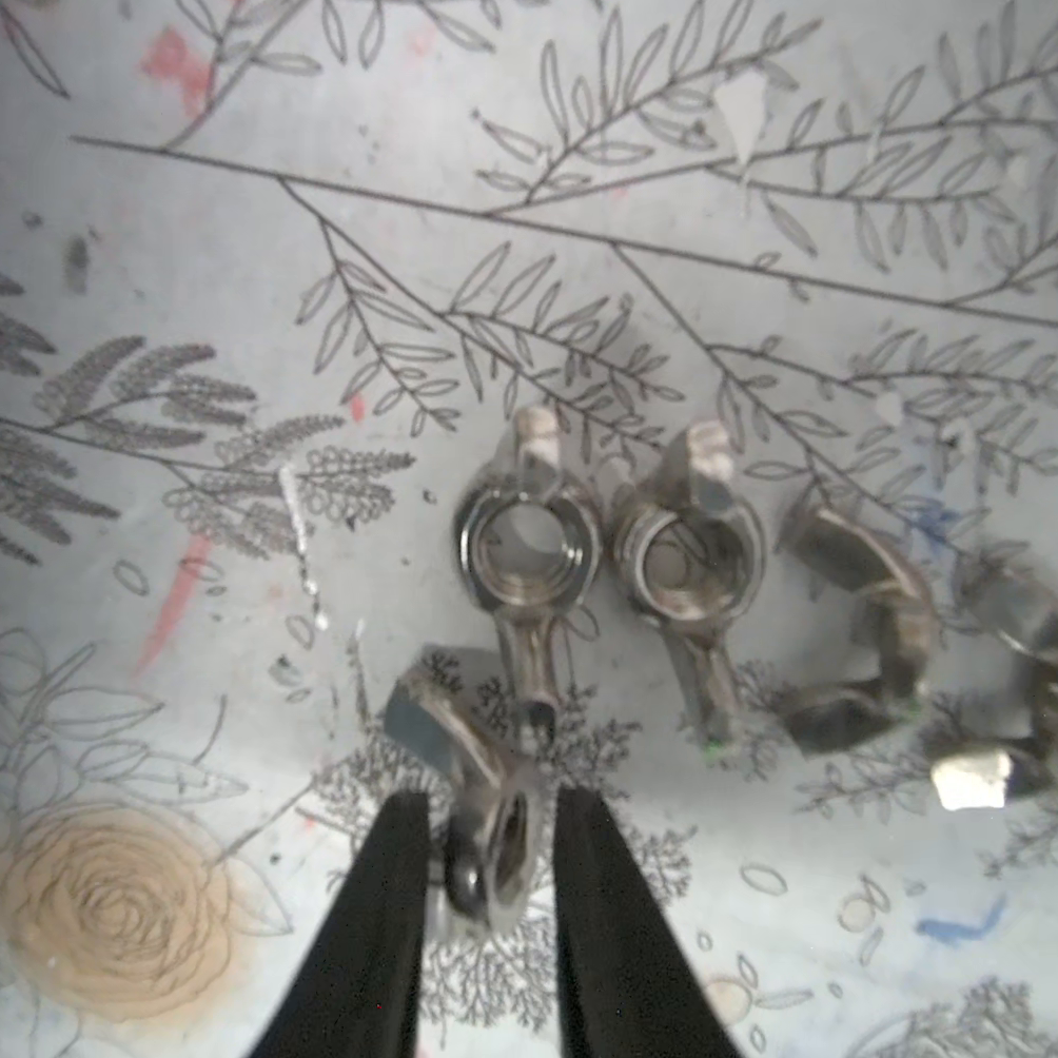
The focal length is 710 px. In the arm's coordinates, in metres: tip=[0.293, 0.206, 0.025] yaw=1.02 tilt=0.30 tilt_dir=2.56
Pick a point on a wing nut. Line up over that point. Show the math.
Wing nut: pixel (489, 844)
Spot straight below the gripper: (493, 832)
Gap right in the image ~ 0.000 m
Gap up in the image ~ 0.000 m
Image right, in the arm's axes = (cos(yaw), sin(yaw)) = (cos(1.02), sin(1.02)) = (0.523, 0.852)
Image up, in the arm's axes = (-sin(yaw), cos(yaw)) = (-0.852, 0.523)
Move = gap right * image right + gap up * image up = 0.000 * (0.523, 0.852) + 0.000 * (-0.852, 0.523) = (0.000, 0.000) m
Goal = tip + move = (0.293, 0.206) + (0.000, 0.000) = (0.293, 0.206) m
Length of the move = sqrt(0.000**2 + 0.000**2) = 0.000 m
Lined up already (within 0.02 m)? 0.000 < 0.02, so yes
